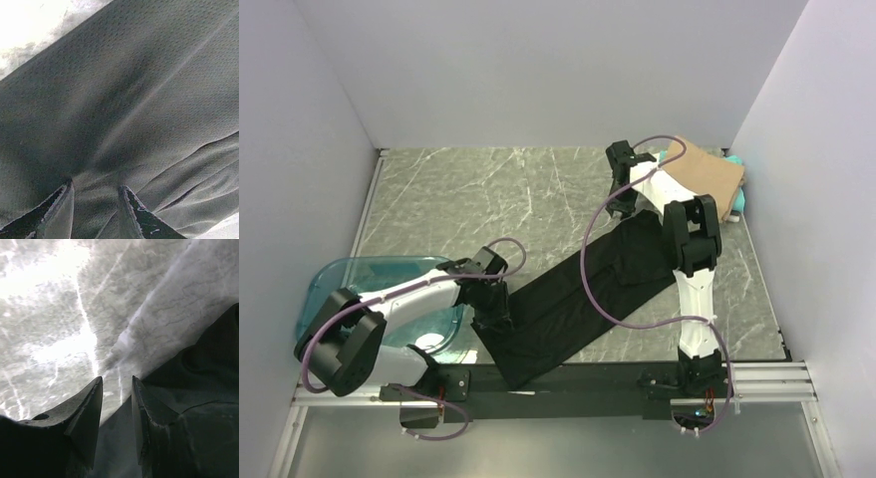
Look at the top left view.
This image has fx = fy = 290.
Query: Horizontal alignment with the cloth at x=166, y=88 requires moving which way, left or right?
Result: From what I can see, right.
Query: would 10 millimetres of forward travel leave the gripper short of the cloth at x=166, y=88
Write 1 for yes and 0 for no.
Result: 1
